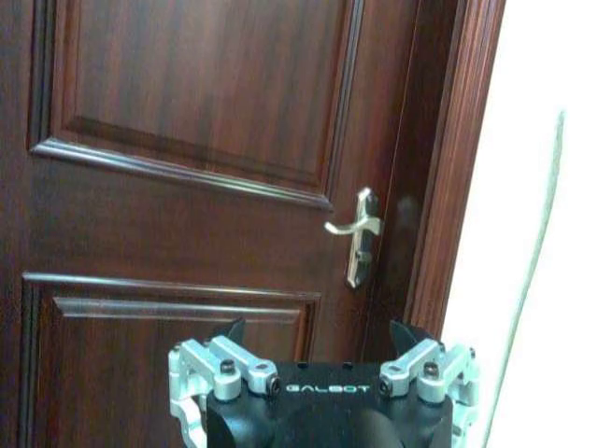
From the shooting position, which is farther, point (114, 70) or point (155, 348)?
point (155, 348)

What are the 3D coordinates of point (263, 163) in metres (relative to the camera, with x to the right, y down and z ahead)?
(-0.063, -0.076, 0.489)

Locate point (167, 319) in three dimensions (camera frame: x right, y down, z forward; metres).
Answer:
(-0.208, 0.107, 0.469)

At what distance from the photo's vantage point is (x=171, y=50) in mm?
421

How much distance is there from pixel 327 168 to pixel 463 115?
226mm

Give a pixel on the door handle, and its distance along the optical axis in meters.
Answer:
(360, 234), 0.554 meters

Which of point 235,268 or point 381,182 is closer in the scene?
point 235,268

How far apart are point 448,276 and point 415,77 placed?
269 millimetres

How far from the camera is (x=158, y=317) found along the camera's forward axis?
0.464m

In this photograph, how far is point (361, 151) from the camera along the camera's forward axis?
548 mm

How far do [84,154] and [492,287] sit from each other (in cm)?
71.0

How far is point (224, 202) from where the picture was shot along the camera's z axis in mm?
475

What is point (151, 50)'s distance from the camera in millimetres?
412

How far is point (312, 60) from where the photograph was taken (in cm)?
49.4

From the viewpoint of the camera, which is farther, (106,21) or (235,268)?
(235,268)

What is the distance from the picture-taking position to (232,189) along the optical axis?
0.476 metres

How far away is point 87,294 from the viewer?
1.397ft

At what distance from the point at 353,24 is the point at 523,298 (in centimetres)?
53.5
